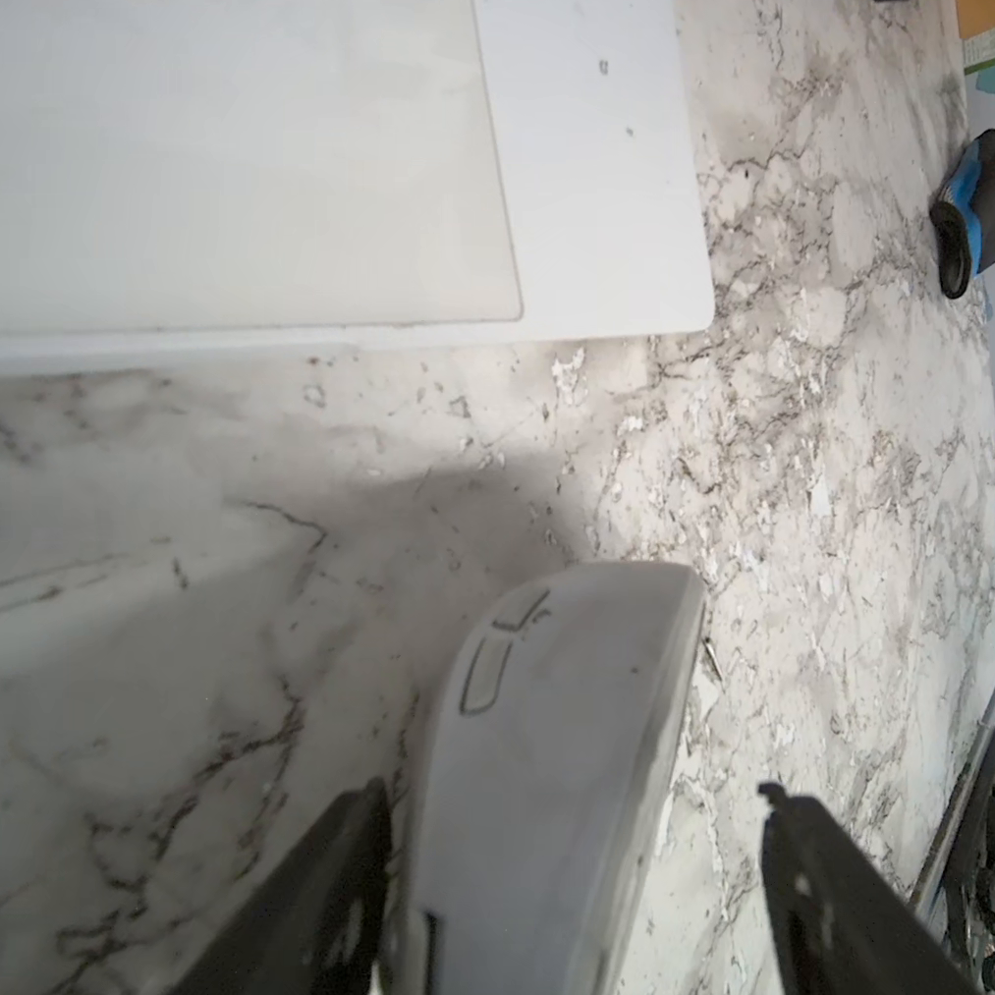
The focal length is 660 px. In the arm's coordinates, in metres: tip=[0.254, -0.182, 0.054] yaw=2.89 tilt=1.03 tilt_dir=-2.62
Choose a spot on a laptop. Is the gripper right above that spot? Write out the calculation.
Laptop: pixel (71, 109)
Spot straight below the gripper: (396, 768)
Error right in the picture ≈ -0.062 m
Error up in the picture ≈ 0.089 m
Picture right, in the arm's axes = (cos(yaw), sin(yaw)) = (cos(2.89), sin(2.89)) = (-0.969, 0.249)
Picture up, in the arm's axes = (-sin(yaw), cos(yaw)) = (-0.249, -0.969)
Move = error right × picture right + error up × picture up = -0.062 × (-0.969, 0.249) + 0.089 × (-0.249, -0.969) = (0.038, -0.102) m
Goal = tip + move = (0.254, -0.182) + (0.038, -0.102) = (0.292, -0.284) m
Distance to move = √(0.038² + (-0.102)²) = 0.109 m
Lined up (within 0.02 m)? 0.109 ≥ 0.02, so no
